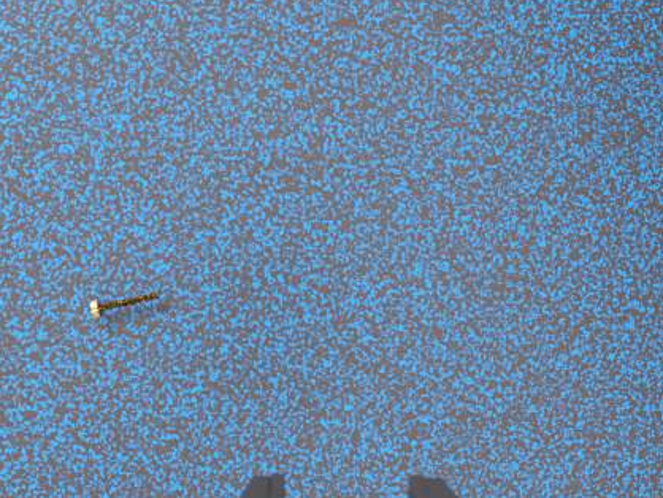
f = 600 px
Q1. How far is the bolt @ x=119, y=303 from where the picture was taken?
[1] 24.3 cm [2] 11.9 cm
A1. [1] 24.3 cm

Q2. Tell me how far it is between the surface at x=562, y=100 and the bolt @ x=119, y=303.
[1] 14.8 cm [2] 20.9 cm [3] 10.5 cm
A2. [2] 20.9 cm

Q3. Find the depth of the surface at x=306, y=248.
[1] 6.4 cm [2] 25.8 cm [3] 12.8 cm
A3. [2] 25.8 cm

Q4. Estimate the distance from the camera to the surface at x=22, y=13.
[1] 24.1 cm [2] 44.4 cm
A4. [1] 24.1 cm

Q5. Work out how far the surface at x=306, y=248 is from the surface at x=497, y=389.
[1] 5.0 cm [2] 10.6 cm
A5. [2] 10.6 cm

